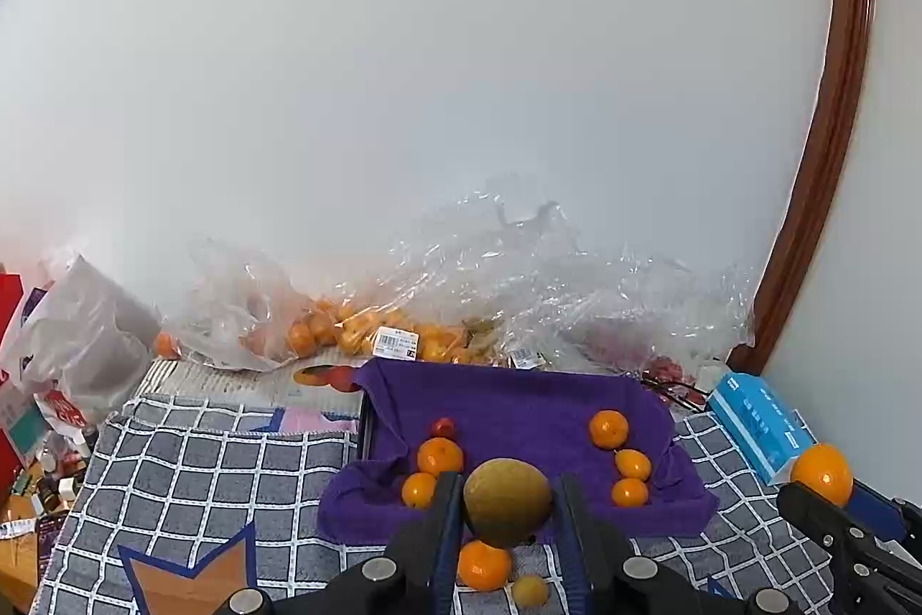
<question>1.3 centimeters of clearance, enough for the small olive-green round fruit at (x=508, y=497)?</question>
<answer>No.</answer>
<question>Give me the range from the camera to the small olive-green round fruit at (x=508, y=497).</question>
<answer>11.3 centimeters.</answer>
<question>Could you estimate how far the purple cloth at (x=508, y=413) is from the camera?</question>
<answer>48.9 centimeters.</answer>
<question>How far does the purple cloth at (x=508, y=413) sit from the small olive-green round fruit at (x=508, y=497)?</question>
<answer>37.6 centimeters.</answer>
